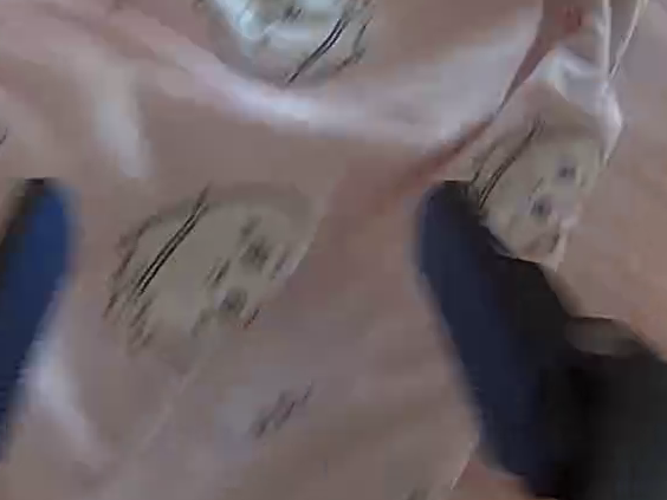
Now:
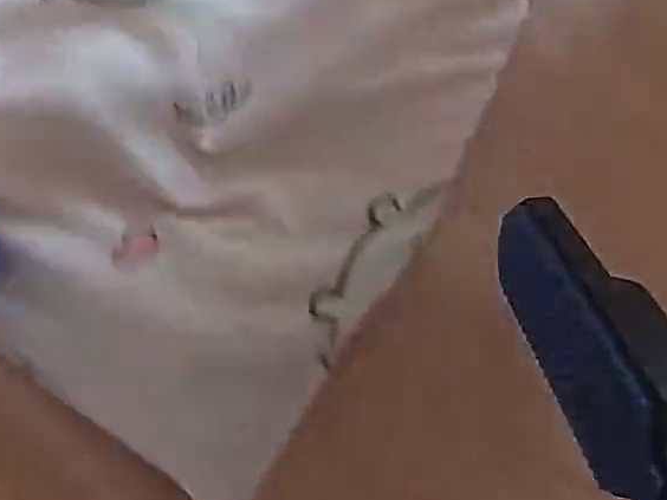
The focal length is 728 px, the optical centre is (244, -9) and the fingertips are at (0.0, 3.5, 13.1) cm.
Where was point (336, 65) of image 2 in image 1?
[365, 366]
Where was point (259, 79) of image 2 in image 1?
[303, 392]
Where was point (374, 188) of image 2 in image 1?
[398, 491]
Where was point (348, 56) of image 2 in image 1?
[376, 355]
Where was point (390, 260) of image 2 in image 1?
out of view
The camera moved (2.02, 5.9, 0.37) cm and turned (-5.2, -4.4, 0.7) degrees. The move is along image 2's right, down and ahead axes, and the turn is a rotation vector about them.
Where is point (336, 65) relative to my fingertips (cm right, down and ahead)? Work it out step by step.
Same point in image 1: (365, 366)
Lens distortion: too large to triangulate
Depth ~ 15.2 cm
Right of the camera = (x - centre x) * depth / focal length = (336 - 244) * 15.2 / 728 = 1.9 cm
Down from the camera = (y - centre y) * depth / focal length = (65 - (-9)) * 15.2 / 728 = 1.5 cm
Offset = (right, down, depth) - fingertips = (1.9, 1.5, 15.2) - (0.0, 3.5, 13.1) = (1.9, -2.0, 2.1) cm
Is that point where the fingertips would close? no
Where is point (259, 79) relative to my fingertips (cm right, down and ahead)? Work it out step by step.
Same point in image 1: (303, 392)
Lens distortion: too large to triangulate
Depth ~ 15.2 cm
Right of the camera = (x - centre x) * depth / focal length = (259 - 244) * 15.2 / 728 = 0.3 cm
Down from the camera = (y - centre y) * depth / focal length = (79 - (-9)) * 15.2 / 728 = 1.8 cm
Offset = (right, down, depth) - fingertips = (0.3, 1.8, 15.2) - (0.0, 3.5, 13.1) = (0.3, -1.7, 2.1) cm
Is that point where the fingertips would close? no
